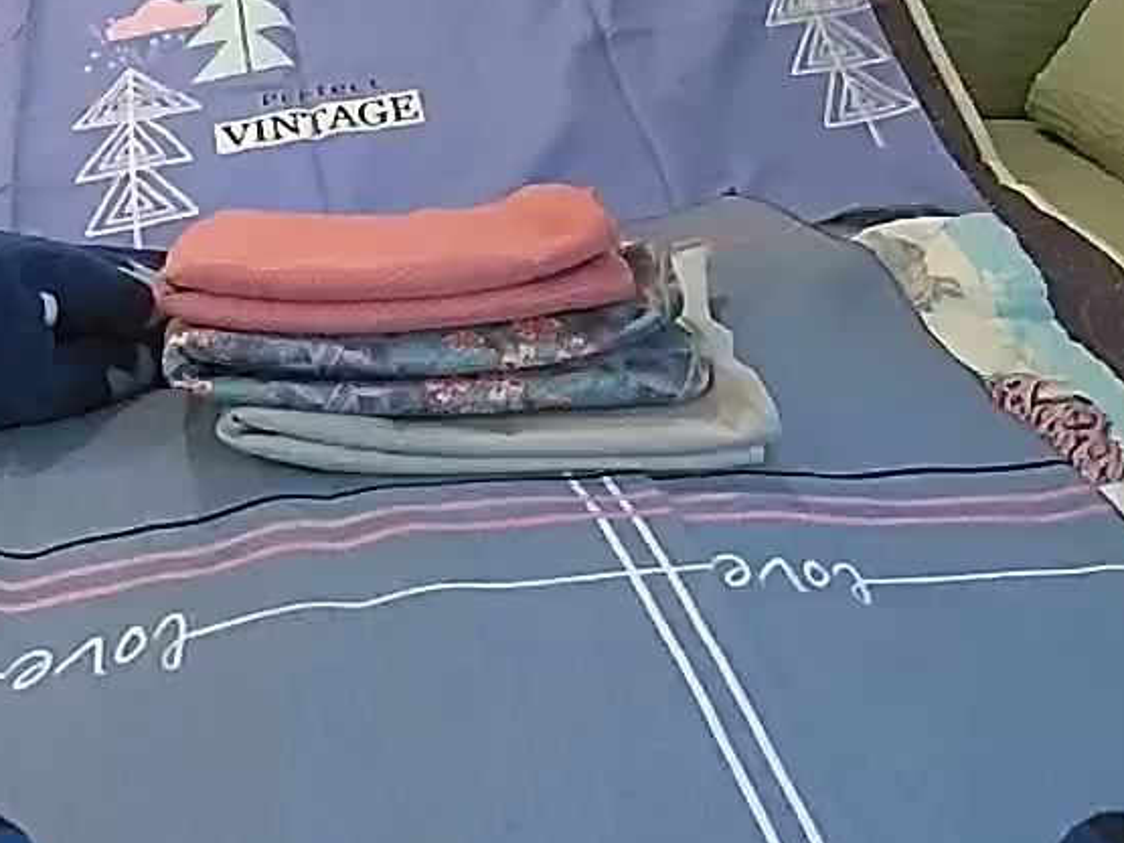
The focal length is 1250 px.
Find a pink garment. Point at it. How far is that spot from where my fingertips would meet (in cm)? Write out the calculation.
Where the fingertips would meet: pixel (552, 807), depth: about 12.9 cm
Pink garment: pixel (420, 256), depth: about 49.0 cm
Ahead = object depth - fingertip depth = 49.0 - 12.9 = 36.1 cm
Right of the fingertips: about -5.0 cm
Down from the fingertips: about -11.9 cm
Total distance = sqrt(ahead^2 + right^2 + down^2) = sqrt(36.1^2 + (-5.0)^2 + (-11.9)^2) = 38.3 cm
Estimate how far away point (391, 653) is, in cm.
39.3
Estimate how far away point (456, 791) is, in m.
0.343
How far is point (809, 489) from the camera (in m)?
0.512
